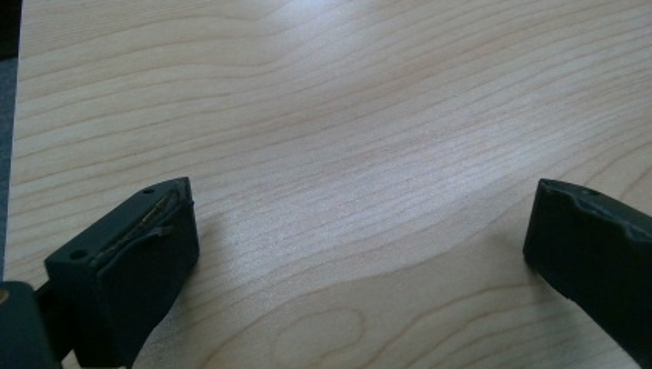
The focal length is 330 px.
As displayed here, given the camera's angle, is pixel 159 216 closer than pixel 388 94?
Yes

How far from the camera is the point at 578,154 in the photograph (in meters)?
0.11

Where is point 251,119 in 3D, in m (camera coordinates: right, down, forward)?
(-0.025, -0.022, 0.115)

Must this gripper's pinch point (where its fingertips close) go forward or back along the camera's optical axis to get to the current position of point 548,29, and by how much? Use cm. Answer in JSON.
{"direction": "forward", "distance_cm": 1.9}

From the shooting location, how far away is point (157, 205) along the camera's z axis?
70 mm

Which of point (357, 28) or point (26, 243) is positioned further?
point (357, 28)

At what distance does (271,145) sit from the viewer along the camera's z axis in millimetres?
110

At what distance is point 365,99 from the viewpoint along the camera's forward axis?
4.65 inches

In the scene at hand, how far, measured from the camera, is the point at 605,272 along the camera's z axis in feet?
0.21

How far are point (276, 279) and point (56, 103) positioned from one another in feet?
0.34

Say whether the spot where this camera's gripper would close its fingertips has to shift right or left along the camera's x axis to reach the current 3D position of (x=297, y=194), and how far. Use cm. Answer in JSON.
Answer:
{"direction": "left", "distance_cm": 1.9}

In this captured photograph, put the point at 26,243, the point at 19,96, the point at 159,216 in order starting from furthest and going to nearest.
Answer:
1. the point at 19,96
2. the point at 26,243
3. the point at 159,216

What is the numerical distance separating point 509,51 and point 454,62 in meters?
0.02

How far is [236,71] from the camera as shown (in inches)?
4.87

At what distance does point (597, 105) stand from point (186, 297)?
0.15 meters

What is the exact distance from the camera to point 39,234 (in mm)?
98

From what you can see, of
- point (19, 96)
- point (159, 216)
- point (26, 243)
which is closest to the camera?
point (159, 216)

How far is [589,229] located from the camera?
6.6cm

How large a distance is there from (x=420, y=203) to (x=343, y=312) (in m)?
0.04

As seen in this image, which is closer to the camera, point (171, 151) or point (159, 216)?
point (159, 216)

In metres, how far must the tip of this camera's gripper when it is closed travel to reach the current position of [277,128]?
0.04

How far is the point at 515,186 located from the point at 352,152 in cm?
5.2

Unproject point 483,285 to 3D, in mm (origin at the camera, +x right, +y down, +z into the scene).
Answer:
(44, 28, 92)

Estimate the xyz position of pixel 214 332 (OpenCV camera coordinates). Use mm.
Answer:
(-29, 39, 87)

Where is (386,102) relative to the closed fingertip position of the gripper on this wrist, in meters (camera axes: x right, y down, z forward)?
(0.011, -0.035, 0.005)

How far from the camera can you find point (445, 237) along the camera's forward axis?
0.319 ft

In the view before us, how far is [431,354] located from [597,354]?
4.2 centimetres
